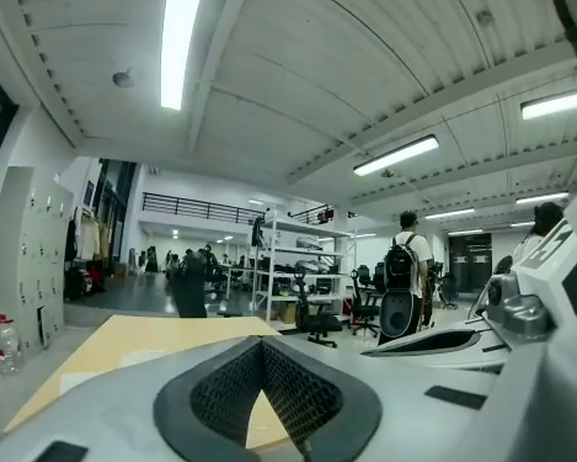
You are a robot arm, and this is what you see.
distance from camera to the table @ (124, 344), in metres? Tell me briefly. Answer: Measured from the camera, the table @ (124, 344) is 0.502 metres away.
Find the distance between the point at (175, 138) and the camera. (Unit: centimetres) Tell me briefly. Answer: From where the picture was taken, the point at (175, 138) is about 217.0 centimetres away.
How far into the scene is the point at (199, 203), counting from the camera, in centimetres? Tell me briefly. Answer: The point at (199, 203) lies at roughly 455.0 centimetres from the camera.
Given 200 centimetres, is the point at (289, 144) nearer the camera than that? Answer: no
